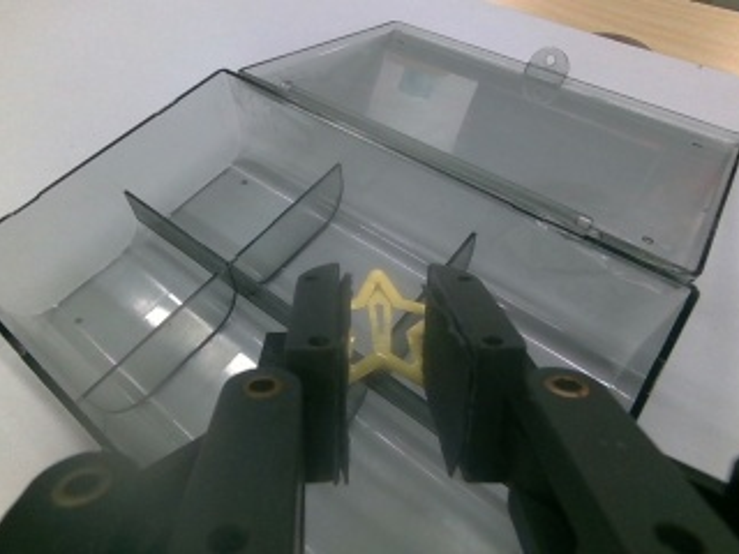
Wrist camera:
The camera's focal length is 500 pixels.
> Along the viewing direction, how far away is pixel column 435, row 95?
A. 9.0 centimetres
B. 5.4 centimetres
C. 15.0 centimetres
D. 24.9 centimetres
D. 24.9 centimetres
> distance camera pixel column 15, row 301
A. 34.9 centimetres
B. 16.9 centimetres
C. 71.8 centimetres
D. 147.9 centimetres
B. 16.9 centimetres
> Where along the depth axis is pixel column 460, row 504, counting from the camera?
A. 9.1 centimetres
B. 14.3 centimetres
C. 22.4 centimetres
B. 14.3 centimetres
